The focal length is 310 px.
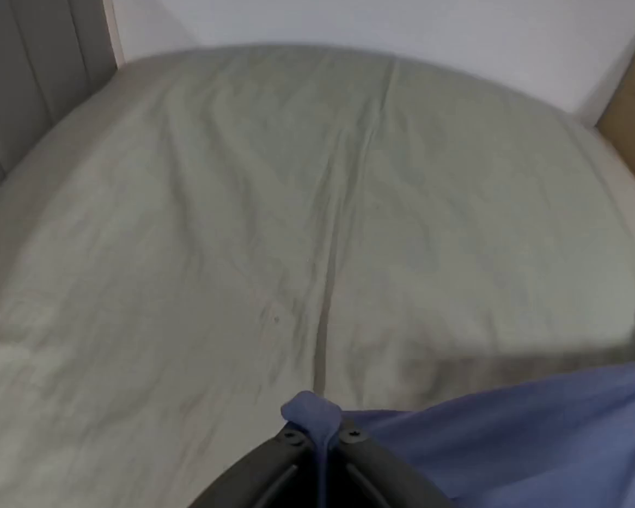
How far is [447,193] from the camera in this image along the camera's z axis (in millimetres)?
341

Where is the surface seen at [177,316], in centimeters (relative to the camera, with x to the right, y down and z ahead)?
(-11.1, 4.7, 22.5)

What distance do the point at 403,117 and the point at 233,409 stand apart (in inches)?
17.89

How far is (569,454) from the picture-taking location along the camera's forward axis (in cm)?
11.1

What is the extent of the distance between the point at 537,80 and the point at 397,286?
92.7 centimetres

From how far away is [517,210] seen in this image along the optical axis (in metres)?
0.34

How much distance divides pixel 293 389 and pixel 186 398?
77mm

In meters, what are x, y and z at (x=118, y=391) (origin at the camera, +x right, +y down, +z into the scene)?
(-0.149, 0.097, 0.183)

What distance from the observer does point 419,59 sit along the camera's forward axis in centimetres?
70.0

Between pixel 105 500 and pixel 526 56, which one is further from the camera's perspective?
pixel 526 56

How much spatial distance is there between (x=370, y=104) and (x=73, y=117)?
22.12 inches

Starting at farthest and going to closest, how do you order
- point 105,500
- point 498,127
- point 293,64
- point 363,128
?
point 293,64 > point 498,127 > point 363,128 > point 105,500

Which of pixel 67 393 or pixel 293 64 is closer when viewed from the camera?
pixel 67 393

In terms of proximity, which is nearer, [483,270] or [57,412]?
[57,412]

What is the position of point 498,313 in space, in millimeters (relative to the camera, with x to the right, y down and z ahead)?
(164, 51, 247)

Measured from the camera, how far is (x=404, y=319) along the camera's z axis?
0.779 feet

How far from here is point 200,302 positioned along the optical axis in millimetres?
234

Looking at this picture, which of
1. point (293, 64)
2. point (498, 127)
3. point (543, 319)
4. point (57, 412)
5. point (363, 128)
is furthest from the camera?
point (293, 64)

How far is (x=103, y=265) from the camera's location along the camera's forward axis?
249 mm

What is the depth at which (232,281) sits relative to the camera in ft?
0.81

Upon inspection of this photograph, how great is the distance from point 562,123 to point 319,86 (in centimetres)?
66.4

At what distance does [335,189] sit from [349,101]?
23.0 cm

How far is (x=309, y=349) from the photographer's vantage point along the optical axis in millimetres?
217
